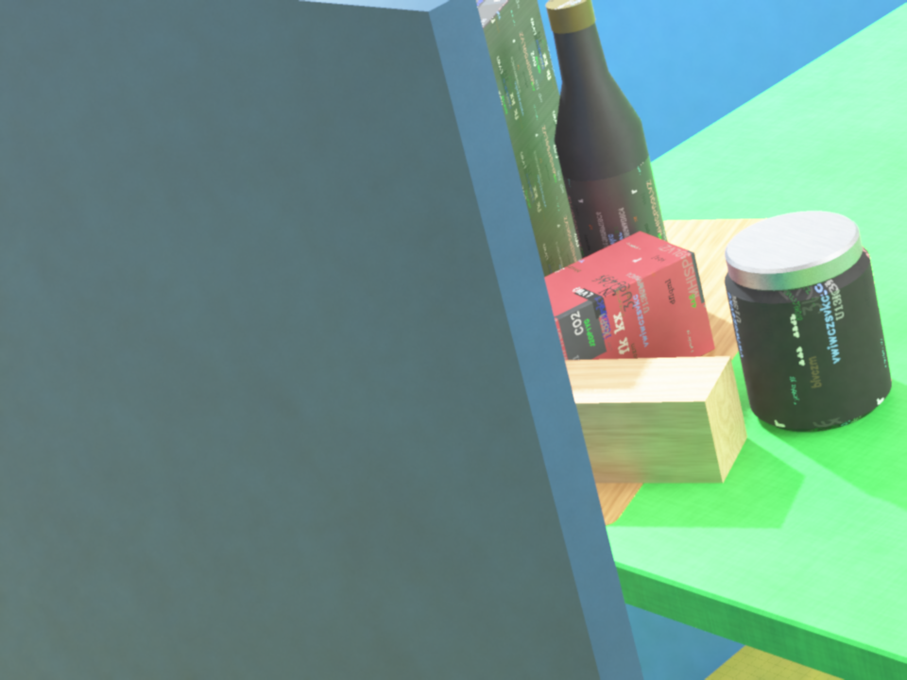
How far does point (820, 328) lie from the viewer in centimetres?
127.9

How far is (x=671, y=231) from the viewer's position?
5.347 feet

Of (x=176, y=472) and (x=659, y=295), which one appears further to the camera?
(x=659, y=295)

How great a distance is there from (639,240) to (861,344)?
8.15 inches

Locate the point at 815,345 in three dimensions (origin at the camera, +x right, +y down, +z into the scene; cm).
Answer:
(21.3, 0.3, 128.4)

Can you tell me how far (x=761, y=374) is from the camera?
131.1 cm

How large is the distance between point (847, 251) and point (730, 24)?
1.05 meters

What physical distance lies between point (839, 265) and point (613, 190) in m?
0.22

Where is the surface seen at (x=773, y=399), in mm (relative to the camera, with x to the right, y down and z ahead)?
(192, 36, 1313)

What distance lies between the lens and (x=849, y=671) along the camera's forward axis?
1.13 meters

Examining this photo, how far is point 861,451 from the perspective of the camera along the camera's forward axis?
1.28m

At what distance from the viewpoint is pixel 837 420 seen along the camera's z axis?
1.31 meters

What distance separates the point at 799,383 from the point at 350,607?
1.550 feet

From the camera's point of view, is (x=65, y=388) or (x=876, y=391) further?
(x=876, y=391)

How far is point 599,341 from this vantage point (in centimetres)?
139.3

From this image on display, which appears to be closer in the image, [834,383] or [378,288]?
[378,288]

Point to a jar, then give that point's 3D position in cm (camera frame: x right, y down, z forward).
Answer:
(807,321), at (20.7, -1.1, 127.7)

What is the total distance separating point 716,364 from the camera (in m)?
1.30
